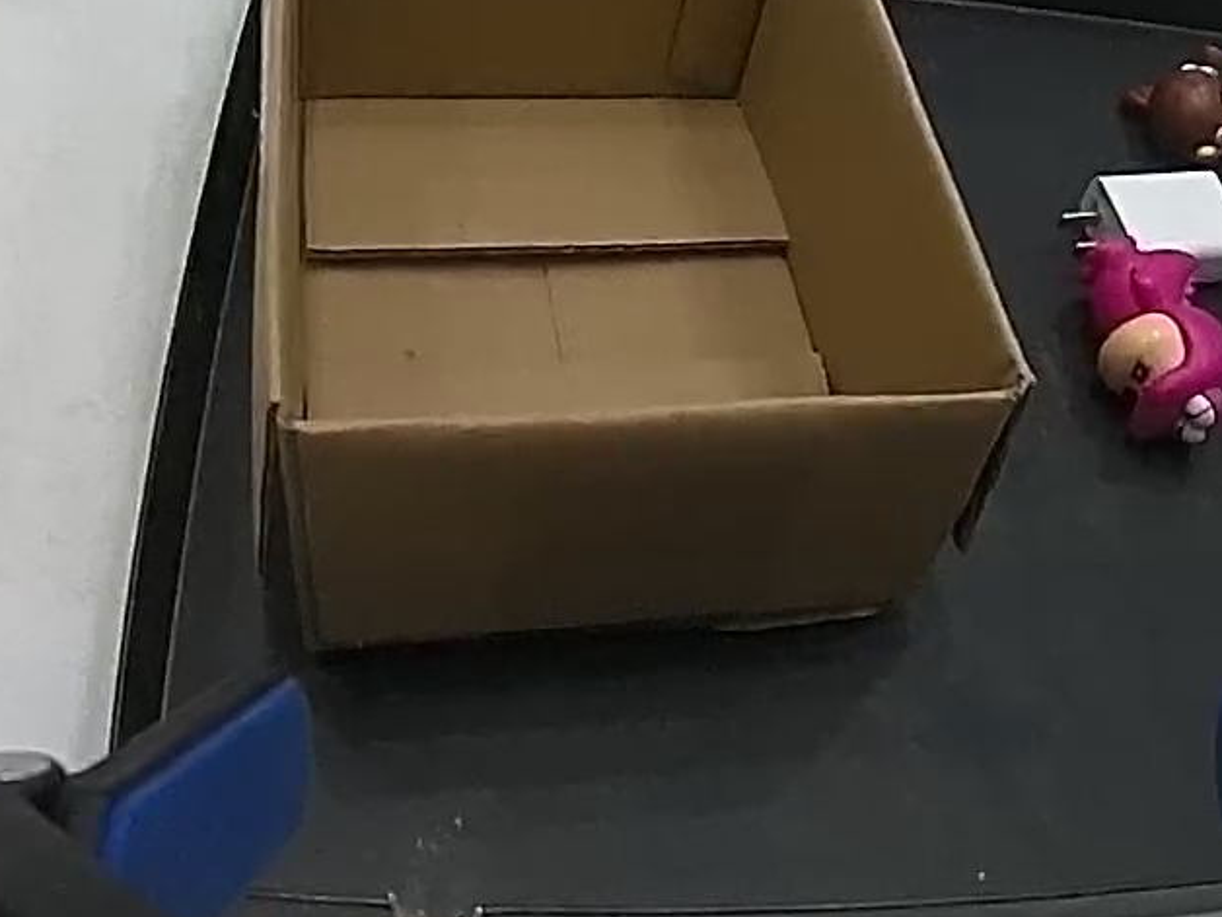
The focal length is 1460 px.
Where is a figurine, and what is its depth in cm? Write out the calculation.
Location: (1166, 353)
Edge pixels: (1097, 367), (1206, 310)
Apparent size = sqrt((1206 - 1097)^2 + (367 - 310)^2) = 123 px
True size: about 3.7 cm
Distance = focal length * true size / apparent size = 1460 * 3.7 / 123 = 43.9 cm
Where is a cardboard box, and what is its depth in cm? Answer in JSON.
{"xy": [625, 283], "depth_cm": 41.9}
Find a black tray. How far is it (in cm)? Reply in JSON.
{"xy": [1003, 748], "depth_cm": 36.2}
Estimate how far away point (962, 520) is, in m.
0.34
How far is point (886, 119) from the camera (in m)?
0.36
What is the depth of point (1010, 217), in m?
0.48
